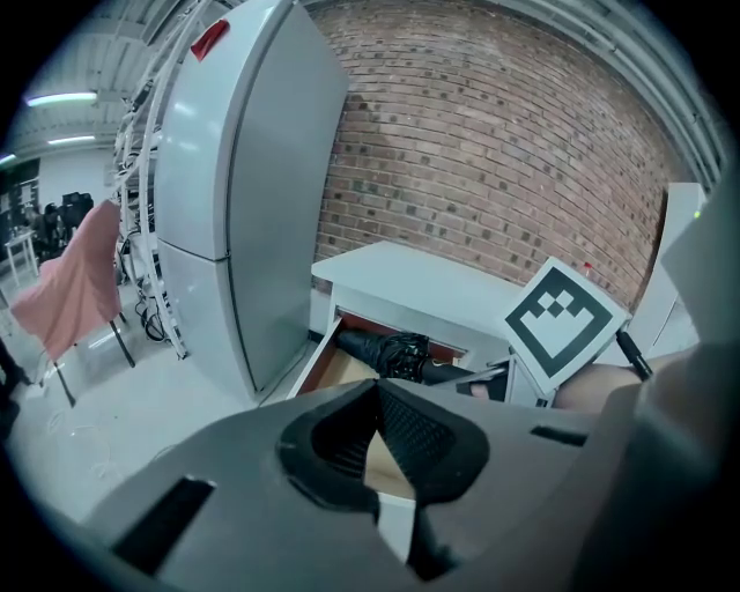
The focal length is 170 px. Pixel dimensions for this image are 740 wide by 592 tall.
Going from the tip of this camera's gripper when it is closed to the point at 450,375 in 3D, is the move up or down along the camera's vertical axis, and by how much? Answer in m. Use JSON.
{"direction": "down", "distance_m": 0.043}

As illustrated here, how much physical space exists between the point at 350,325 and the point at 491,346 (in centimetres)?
31.3

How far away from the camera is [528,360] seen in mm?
80

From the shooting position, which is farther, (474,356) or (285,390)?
(285,390)

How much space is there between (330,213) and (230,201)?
0.550 m

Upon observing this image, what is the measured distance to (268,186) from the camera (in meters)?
0.441

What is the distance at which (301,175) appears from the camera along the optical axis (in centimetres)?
55.8

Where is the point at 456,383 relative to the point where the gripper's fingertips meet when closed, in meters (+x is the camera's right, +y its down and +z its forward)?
(0.065, 0.024, 0.024)

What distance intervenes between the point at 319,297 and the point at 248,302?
513 millimetres

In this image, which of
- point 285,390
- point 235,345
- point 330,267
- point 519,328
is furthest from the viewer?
point 285,390

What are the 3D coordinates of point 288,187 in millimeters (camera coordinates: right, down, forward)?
(-295, -376, 526)

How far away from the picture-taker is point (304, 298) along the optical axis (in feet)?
3.073

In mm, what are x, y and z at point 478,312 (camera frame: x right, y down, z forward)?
(195, 34, 292)

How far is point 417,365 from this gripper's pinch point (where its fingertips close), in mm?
131

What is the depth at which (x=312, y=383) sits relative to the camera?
1.147ft

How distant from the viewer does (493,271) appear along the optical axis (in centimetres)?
74.2

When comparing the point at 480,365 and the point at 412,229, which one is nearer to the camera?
the point at 480,365

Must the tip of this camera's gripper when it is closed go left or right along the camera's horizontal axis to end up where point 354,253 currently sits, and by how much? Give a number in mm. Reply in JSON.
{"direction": "left", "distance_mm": 55}

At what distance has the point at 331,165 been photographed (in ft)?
2.450

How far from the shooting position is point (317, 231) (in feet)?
2.940

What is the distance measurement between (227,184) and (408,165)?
0.701 metres

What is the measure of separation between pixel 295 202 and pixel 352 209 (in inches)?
11.71

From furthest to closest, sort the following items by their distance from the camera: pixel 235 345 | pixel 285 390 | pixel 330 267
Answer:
pixel 285 390 > pixel 235 345 > pixel 330 267

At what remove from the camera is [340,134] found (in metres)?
0.675

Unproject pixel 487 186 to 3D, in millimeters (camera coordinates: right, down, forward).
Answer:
(507, -475, 615)

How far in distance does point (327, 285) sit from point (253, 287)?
0.494 m

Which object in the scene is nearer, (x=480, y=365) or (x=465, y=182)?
(x=480, y=365)
